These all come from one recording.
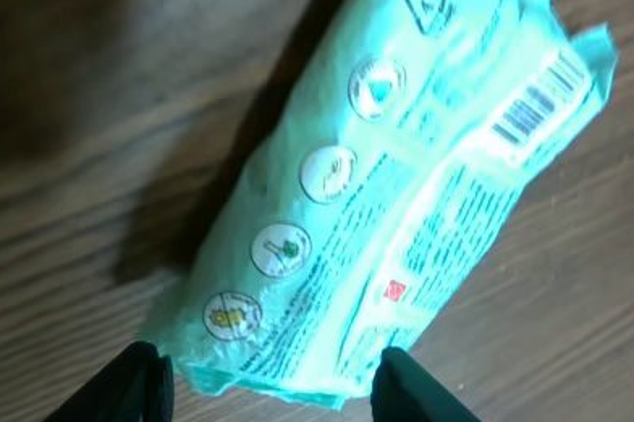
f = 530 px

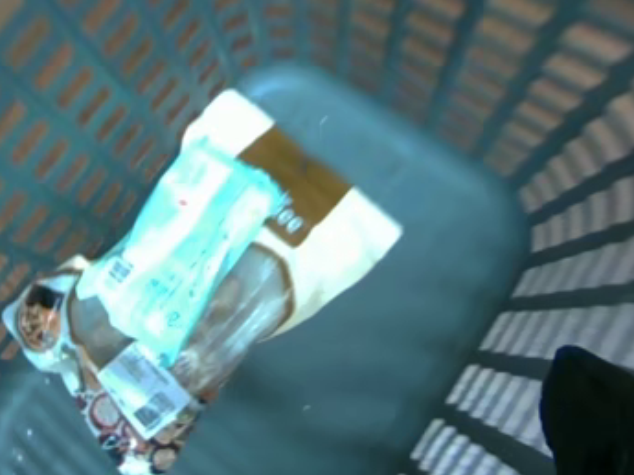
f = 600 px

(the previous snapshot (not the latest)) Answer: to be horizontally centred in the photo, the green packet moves left.
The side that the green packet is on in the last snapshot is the left.
